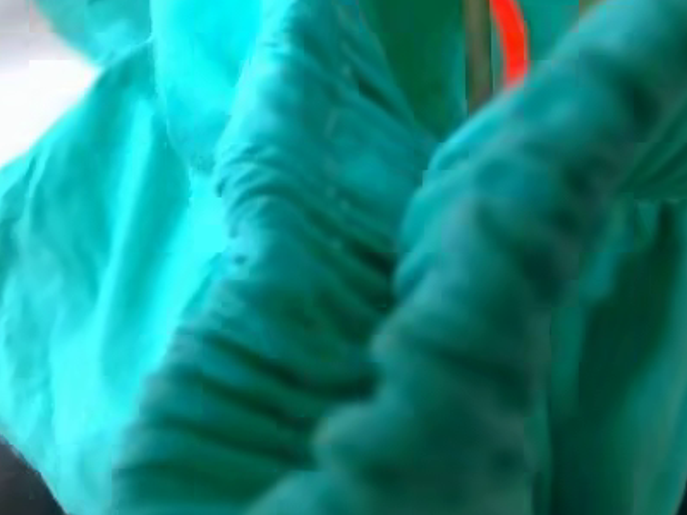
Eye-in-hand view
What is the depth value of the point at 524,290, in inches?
2.4 inches
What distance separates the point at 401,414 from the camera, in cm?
6.2 centimetres
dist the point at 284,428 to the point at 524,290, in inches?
1.0 inches
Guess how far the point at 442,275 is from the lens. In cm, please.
6.0 centimetres
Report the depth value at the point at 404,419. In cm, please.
6.2 centimetres
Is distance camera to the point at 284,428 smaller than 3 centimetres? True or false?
False
